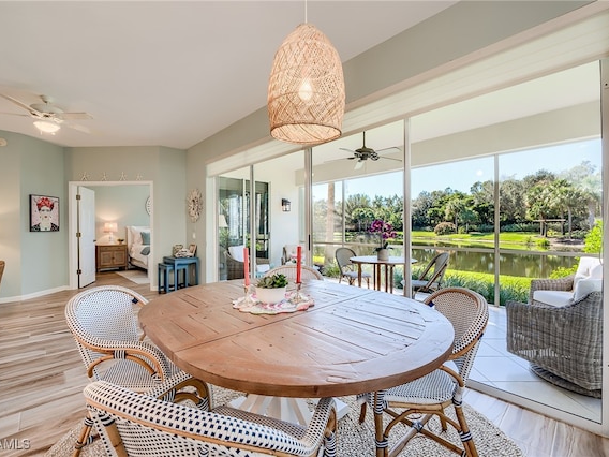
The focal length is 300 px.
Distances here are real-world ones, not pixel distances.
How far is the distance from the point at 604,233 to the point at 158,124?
5148 millimetres

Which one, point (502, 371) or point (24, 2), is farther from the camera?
point (502, 371)

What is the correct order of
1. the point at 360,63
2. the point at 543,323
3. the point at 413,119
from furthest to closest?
the point at 413,119, the point at 360,63, the point at 543,323

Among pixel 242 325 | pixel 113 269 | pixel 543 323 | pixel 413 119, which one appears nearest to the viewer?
pixel 242 325

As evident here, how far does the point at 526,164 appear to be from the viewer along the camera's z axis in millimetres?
3757

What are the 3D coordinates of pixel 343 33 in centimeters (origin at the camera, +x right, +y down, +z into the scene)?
(32, -160, 247)

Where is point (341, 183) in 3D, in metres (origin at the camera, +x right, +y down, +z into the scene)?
(0.51, -0.63, 4.26)

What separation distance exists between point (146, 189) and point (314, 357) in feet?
32.1

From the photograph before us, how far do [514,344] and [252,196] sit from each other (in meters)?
3.90

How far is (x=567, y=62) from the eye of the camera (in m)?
1.84

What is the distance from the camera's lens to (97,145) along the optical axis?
569 centimetres

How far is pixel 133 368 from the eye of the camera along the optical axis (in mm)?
1624

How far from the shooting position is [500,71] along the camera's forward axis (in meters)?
2.07

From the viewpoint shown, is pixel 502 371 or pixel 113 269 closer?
pixel 502 371

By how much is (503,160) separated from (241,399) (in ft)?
13.9

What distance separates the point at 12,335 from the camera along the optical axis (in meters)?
3.41

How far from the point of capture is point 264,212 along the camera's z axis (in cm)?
520

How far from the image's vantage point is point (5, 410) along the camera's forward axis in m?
2.05

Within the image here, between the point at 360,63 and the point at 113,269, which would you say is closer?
the point at 360,63

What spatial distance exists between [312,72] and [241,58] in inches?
65.8

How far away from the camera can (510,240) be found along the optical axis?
390 centimetres

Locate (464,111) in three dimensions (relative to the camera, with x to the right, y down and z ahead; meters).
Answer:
(1.94, -1.43, 3.68)

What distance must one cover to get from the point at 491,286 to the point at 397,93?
114 inches
